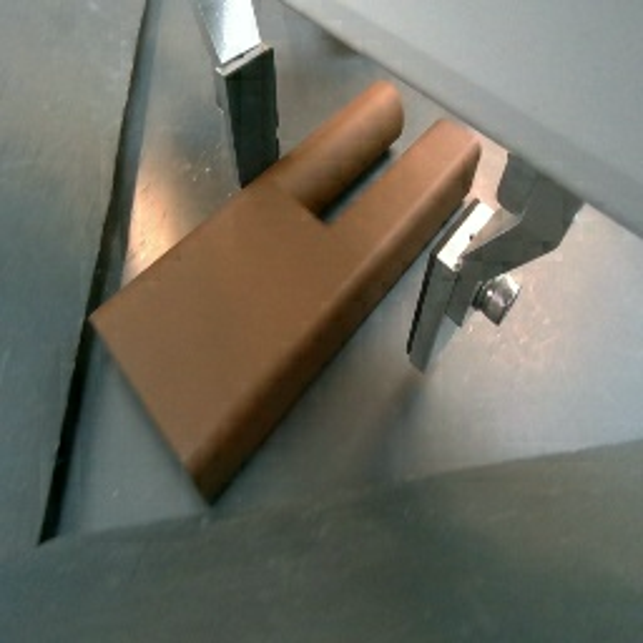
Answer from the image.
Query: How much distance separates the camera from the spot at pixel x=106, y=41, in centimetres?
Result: ~21.0 cm
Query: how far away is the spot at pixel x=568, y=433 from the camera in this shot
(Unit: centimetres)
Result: ~13.1 cm
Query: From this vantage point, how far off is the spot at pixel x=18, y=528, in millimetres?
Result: ~106 mm
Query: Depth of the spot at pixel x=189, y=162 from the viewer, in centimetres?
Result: ~19.7 cm
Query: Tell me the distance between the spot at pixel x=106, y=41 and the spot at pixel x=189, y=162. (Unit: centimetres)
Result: ~7.4 cm
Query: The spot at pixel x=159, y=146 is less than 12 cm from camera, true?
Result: No
